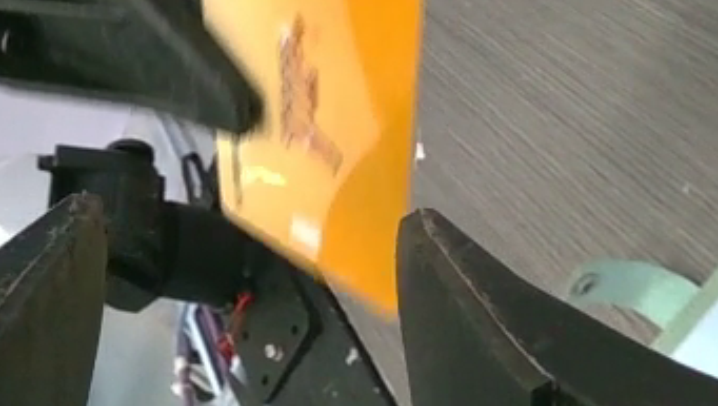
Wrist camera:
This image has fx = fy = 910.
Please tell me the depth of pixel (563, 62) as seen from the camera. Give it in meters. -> 0.422 meters or so.
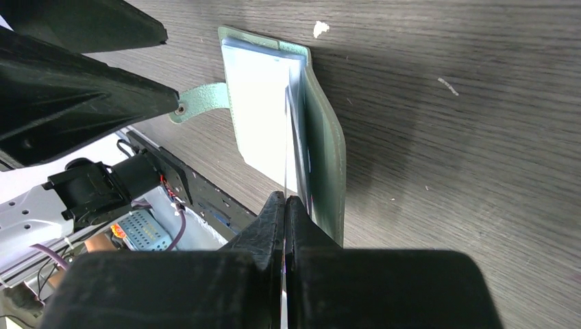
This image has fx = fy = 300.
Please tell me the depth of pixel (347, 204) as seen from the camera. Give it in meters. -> 0.194 meters or so.
